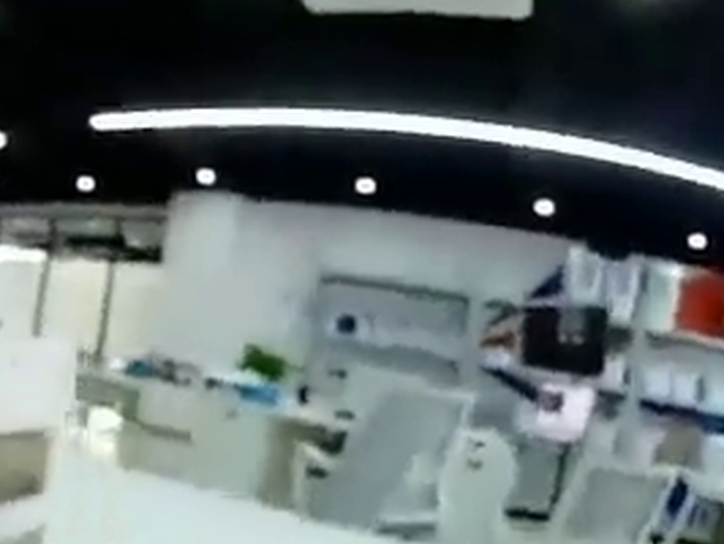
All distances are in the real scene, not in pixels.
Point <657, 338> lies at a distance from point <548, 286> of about 3.6 feet.
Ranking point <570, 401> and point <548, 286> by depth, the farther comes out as point <548, 286>.
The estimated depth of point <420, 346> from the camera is 16.7 feet.
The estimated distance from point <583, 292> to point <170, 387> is 11.3 feet.
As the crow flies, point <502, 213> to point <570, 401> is 8.9 feet.
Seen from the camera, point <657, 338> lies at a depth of 14.9 feet.
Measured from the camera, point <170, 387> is 9.5 feet away.
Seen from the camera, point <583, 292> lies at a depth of 15.4 feet.
